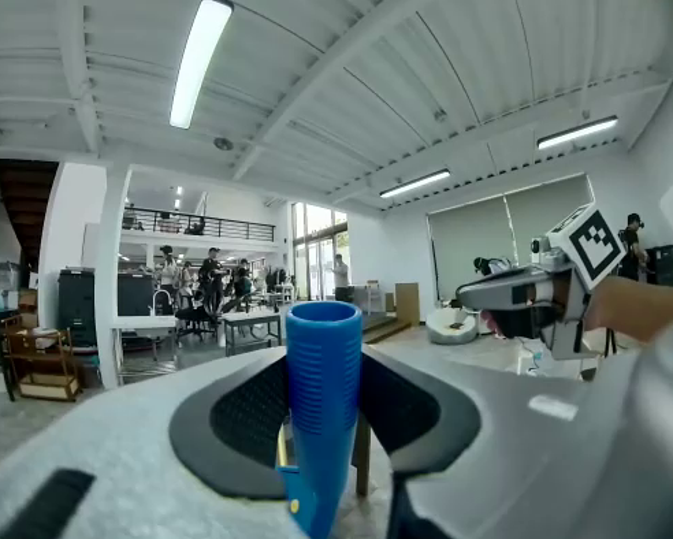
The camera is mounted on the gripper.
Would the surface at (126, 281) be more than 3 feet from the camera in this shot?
Yes.
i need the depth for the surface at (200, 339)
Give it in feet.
9.0
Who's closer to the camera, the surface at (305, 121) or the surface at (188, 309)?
surface at (305, 121)
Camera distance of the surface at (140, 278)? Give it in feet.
6.6
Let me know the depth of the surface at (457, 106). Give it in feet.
5.5
